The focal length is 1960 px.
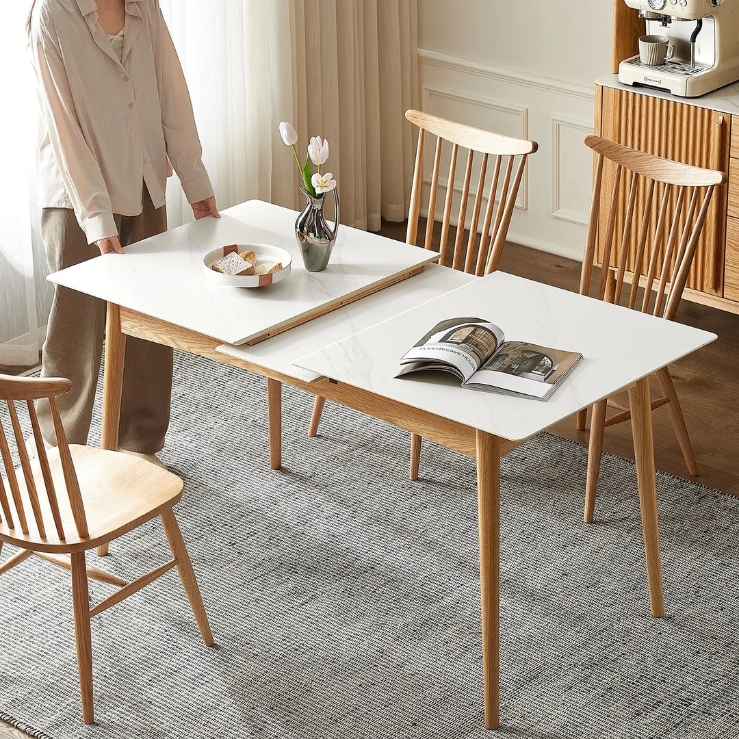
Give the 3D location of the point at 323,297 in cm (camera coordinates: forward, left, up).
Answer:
(447, 11, 16)

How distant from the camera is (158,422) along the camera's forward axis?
18.6ft

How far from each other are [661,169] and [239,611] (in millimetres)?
1571

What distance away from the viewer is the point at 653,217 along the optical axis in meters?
6.80

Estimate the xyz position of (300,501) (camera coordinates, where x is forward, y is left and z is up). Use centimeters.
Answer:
(550, 19, -37)

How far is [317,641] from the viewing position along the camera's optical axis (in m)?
4.58

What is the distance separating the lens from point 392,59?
8.33 m

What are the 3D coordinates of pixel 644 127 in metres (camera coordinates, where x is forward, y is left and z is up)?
(6.54, -0.92, 0.81)

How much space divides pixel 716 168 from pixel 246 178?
85.2 inches

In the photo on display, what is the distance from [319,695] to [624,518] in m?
1.31

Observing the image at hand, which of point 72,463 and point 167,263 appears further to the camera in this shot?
point 167,263

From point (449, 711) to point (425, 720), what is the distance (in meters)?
0.06

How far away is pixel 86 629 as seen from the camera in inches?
157

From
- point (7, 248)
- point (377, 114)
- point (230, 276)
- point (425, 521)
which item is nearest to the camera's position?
point (230, 276)

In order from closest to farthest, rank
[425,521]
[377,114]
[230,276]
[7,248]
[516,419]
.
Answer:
[516,419], [230,276], [425,521], [7,248], [377,114]

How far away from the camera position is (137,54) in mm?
5012

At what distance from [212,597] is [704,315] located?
2.89m

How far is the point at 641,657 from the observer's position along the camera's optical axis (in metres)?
4.44

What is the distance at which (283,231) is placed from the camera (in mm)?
5105

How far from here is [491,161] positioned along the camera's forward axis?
340 inches

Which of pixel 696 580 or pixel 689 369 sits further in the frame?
pixel 689 369

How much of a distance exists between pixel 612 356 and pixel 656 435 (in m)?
1.98

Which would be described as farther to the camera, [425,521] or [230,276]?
[425,521]
